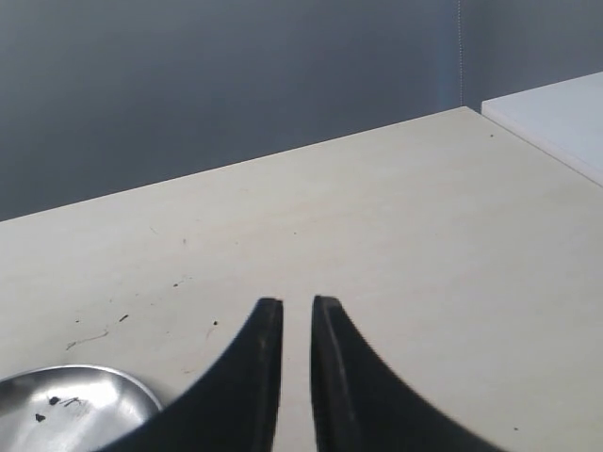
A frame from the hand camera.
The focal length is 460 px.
Q: the depth at the spot at pixel x=471, y=273 (millimetres)?
A: About 426 mm.
Q: Compute the depth of the spot at pixel x=479, y=235 in camera coordinates. In millimetres, please.
A: About 468 mm.
Q: Which of the spot at pixel x=270, y=311 or the spot at pixel x=339, y=206 is the shorter distance from the camera?
A: The spot at pixel x=270, y=311.
Q: closest to cam between the spot at pixel x=237, y=195 and the spot at pixel x=234, y=304?
A: The spot at pixel x=234, y=304.
Q: quick q: the spot at pixel x=569, y=422 under 200 mm from the cam? (Y/N)
A: N.
